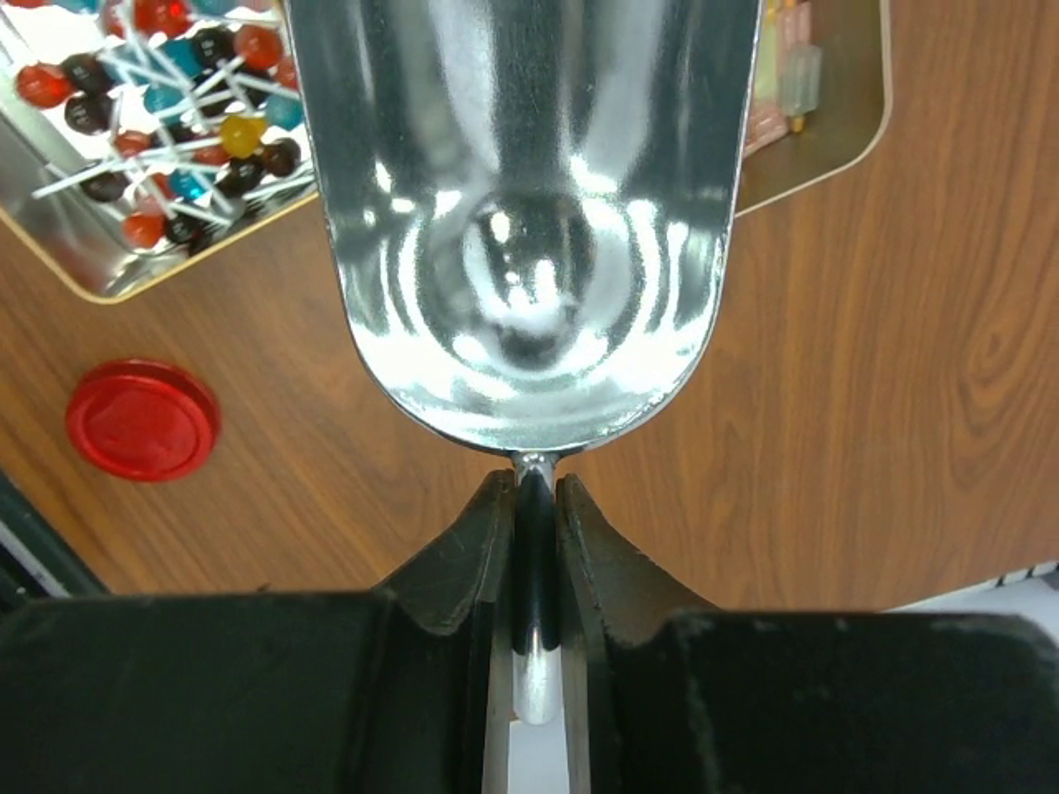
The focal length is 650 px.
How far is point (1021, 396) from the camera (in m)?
0.430
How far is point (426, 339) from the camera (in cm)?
10.3
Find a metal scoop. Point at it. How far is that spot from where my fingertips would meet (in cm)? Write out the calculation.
Where the fingertips would meet: pixel (536, 485), depth ≈ 14.9 cm
Metal scoop: pixel (527, 157), depth ≈ 9.2 cm
Ahead = object depth - fingertip depth = 9.2 - 14.9 = -5.7 cm
Right of the fingertips ≈ -0.1 cm
Down from the fingertips ≈ -5.3 cm
Total distance = sqrt(ahead^2 + right^2 + down^2) = sqrt((-5.7)^2 + (-0.1)^2 + (-5.3)^2) = 7.8 cm
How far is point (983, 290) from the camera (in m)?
0.373
